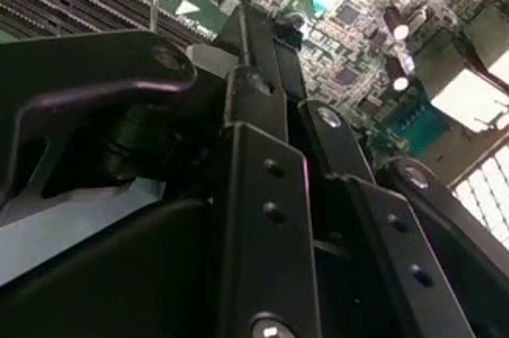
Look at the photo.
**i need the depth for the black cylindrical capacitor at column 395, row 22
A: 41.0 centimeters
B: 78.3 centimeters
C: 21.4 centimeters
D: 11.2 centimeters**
C: 21.4 centimeters

